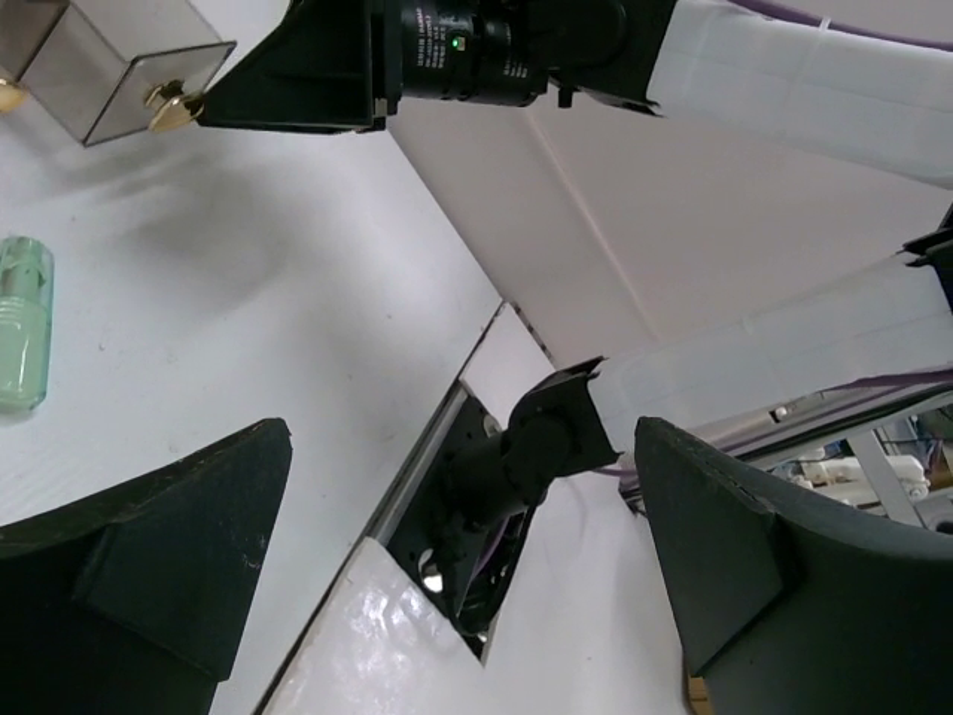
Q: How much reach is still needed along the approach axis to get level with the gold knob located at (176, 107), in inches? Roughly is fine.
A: 9 inches along the approach axis.
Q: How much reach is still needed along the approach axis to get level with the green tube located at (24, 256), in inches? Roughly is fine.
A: 5 inches along the approach axis.
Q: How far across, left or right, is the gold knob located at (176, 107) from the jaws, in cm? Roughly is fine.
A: Roughly 15 centimetres left for the gold knob located at (176, 107).
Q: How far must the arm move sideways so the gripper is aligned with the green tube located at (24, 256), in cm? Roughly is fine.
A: 20 centimetres left, more or less.
